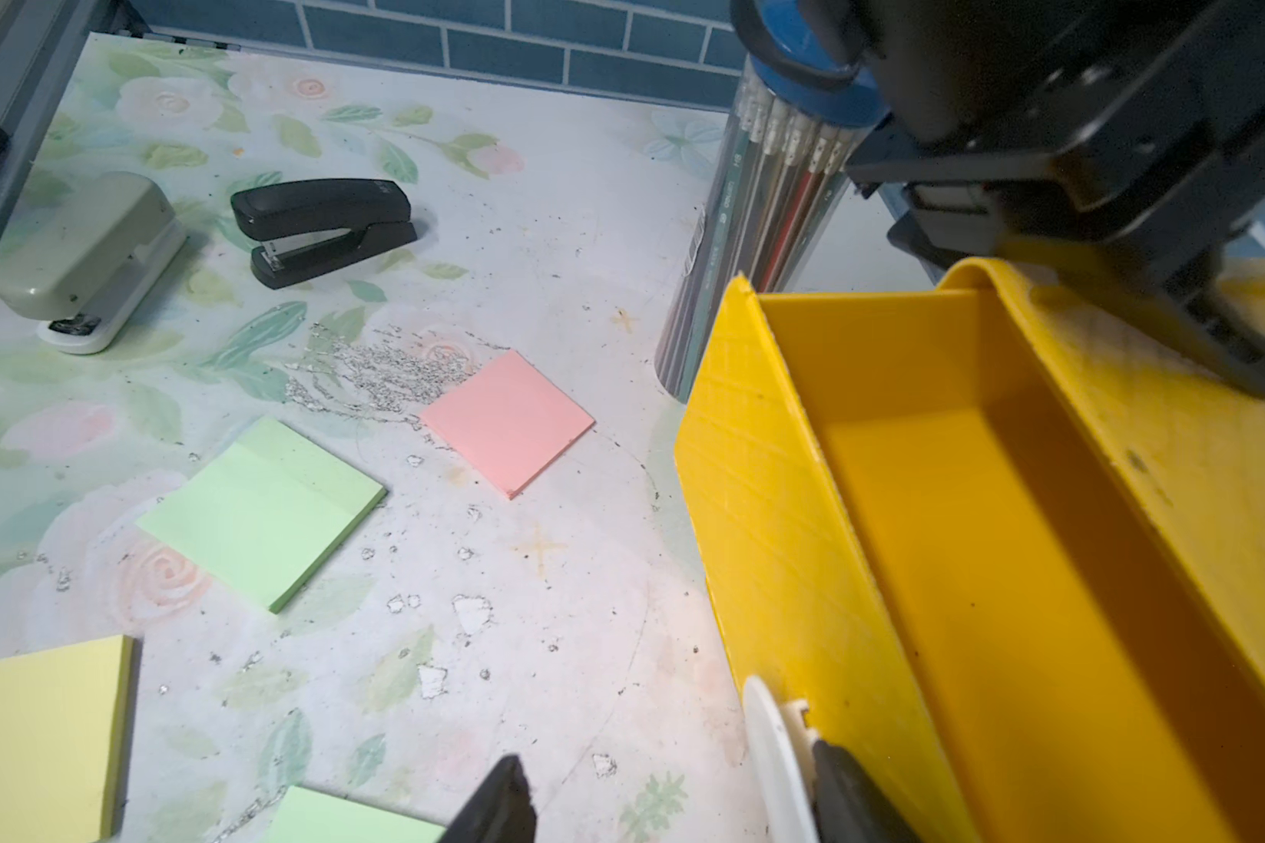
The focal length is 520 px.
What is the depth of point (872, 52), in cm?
11.7
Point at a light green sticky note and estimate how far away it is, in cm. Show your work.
Location: (269, 509)
Opposite edges: (212, 462), (321, 561)
Size in pixels = sqrt((321 - 212)^2 + (561 - 462)^2) = 147 px
Physical size: about 8.1 cm
Distance from the camera = focal length * physical size / size in pixels = 520 * 8.1 / 147 = 28.7 cm
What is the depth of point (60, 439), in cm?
27.1
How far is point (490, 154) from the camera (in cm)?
46.3
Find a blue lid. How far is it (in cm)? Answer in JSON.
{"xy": [852, 106], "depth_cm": 21.2}
